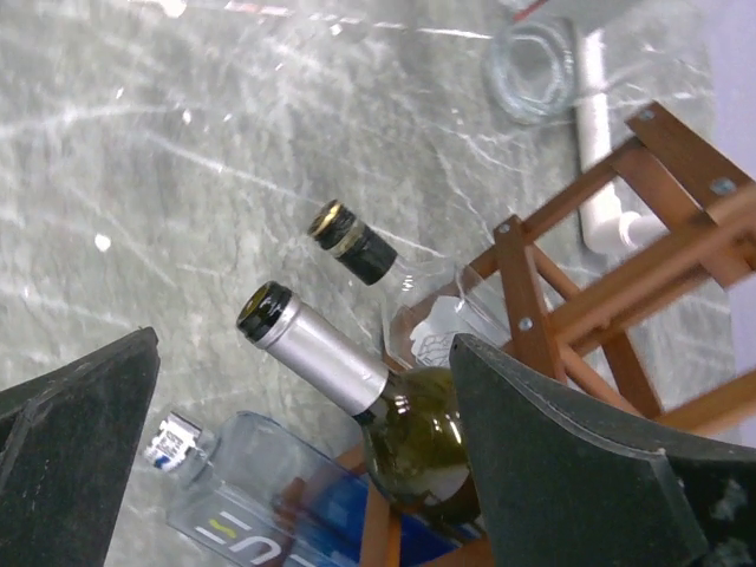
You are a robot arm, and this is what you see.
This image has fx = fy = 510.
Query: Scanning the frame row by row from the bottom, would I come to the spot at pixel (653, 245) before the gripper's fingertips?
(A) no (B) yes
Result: (A)
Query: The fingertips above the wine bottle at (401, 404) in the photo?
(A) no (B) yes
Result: (B)
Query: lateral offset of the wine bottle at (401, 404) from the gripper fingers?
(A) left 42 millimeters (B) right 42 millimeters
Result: (B)
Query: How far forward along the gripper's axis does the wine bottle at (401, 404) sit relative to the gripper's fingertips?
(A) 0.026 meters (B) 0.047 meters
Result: (A)
